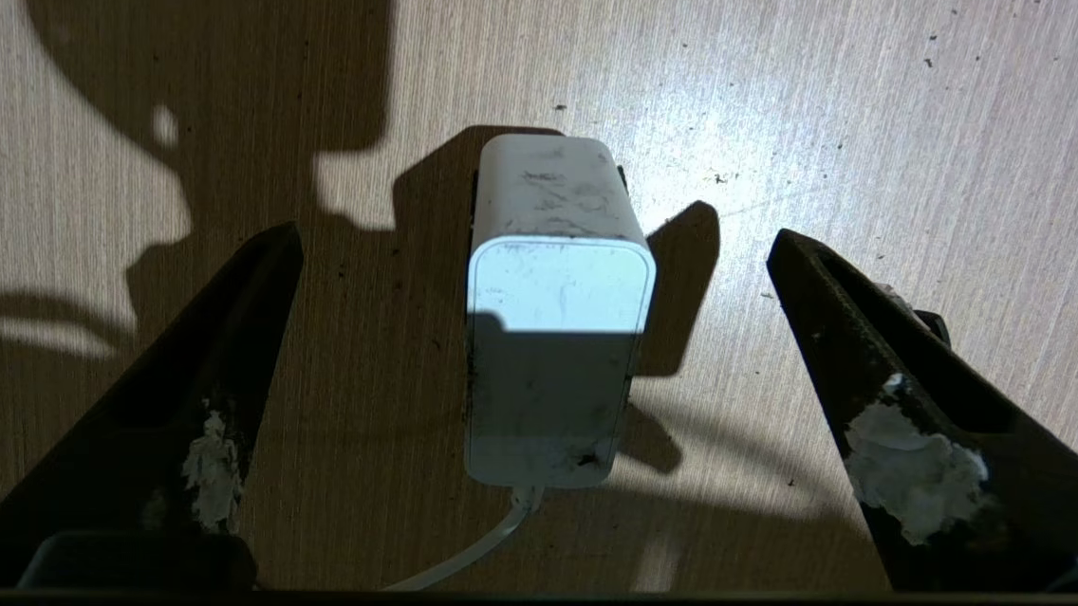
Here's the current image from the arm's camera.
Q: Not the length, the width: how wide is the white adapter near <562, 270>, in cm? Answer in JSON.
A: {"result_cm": 2.8}
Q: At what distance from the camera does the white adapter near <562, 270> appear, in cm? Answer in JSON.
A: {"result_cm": 9.1}
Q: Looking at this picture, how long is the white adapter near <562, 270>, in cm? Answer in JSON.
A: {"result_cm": 6.5}
